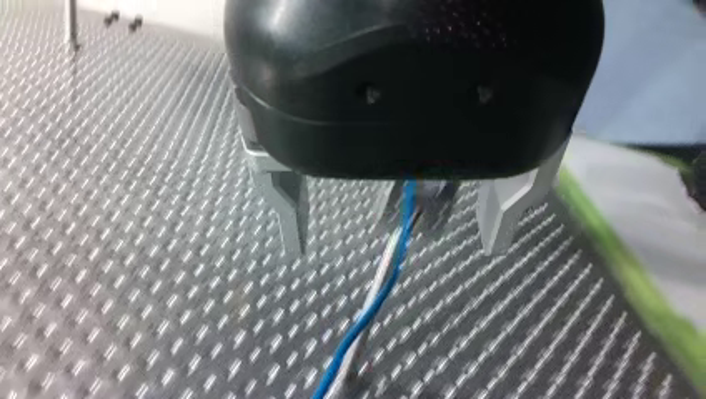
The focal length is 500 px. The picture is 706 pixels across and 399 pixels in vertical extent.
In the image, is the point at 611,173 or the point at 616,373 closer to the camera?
the point at 616,373

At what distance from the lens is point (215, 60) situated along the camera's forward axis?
63.0cm

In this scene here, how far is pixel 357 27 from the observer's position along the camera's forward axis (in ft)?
0.241

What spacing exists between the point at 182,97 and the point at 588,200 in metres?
0.458

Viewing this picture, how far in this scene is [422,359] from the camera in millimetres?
300

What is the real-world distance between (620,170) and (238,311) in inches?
24.46

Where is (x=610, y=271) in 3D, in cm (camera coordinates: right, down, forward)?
(22.3, 5.0, 45.1)

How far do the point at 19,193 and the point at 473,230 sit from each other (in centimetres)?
34.3

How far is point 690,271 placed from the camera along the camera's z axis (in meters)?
0.499

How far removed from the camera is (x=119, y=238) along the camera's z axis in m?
0.316

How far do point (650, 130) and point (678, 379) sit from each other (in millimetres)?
625

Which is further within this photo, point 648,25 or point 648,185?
point 648,25

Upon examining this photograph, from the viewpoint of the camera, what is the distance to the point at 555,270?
0.429m

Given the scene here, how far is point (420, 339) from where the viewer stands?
0.314 meters

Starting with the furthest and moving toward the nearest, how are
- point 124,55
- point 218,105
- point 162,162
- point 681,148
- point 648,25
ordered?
point 648,25 → point 681,148 → point 124,55 → point 218,105 → point 162,162

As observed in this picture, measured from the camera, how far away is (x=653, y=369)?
0.352m

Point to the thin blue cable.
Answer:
(378, 295)

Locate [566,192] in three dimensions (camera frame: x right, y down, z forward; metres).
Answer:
(0.239, -0.027, 0.583)
